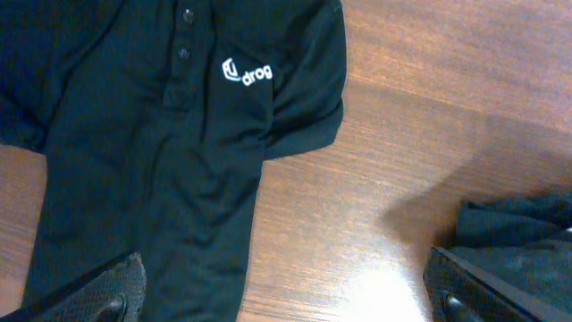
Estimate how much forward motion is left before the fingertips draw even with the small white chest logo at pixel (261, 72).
8.5in
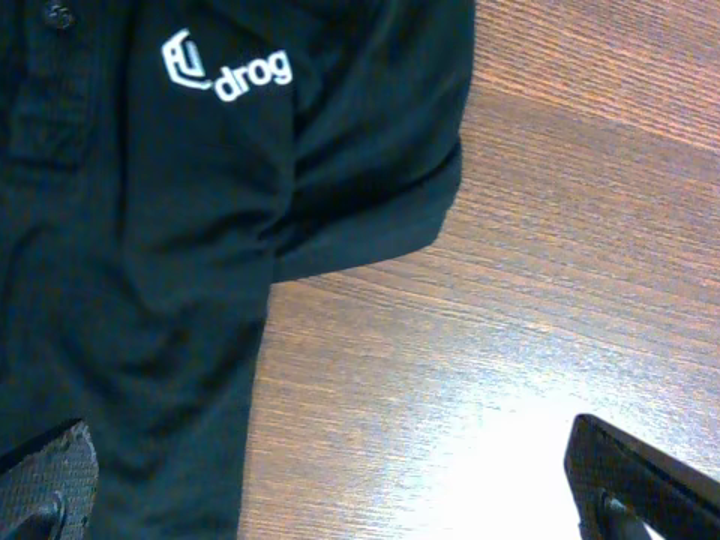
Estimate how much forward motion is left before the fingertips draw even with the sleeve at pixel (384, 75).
5.1in
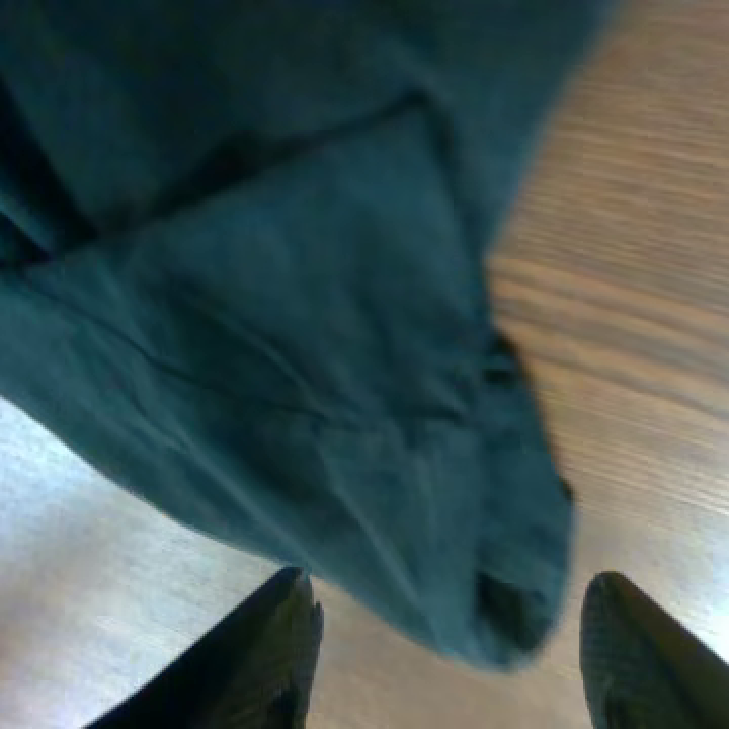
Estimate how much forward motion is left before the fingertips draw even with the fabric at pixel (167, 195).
5.5in
